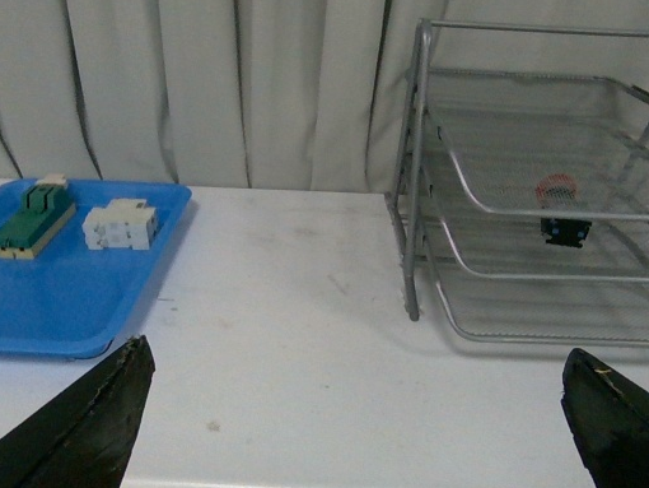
distance from camera to the green-topped switch at (33, 218)?
A: 0.955 m B: 0.591 m
B
What distance is the spot at pixel (227, 363) from the camera at?
A: 0.449 m B: 0.804 m C: 2.583 m D: 1.441 m
A
Need depth of the pale curtain at (214, 50) from the camera.
A: 0.619 m B: 0.956 m
A
quick q: the white block at (121, 226) farther from cam than the white table at (289, 357)?
A: Yes B: No
A
